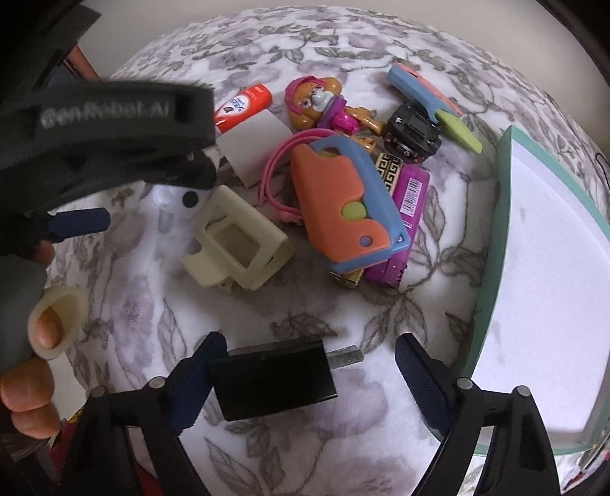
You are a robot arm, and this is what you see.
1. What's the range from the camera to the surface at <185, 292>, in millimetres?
Around 138 mm.
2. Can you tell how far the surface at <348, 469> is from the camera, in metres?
It's roughly 0.106 m from the lens.
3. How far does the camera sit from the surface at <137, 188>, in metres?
Close to 0.164 m.
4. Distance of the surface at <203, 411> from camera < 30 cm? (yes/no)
yes
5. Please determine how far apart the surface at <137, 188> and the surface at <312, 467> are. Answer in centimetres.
Around 26.2 cm, point to point.
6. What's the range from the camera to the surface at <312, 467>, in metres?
It's roughly 0.108 m from the lens.
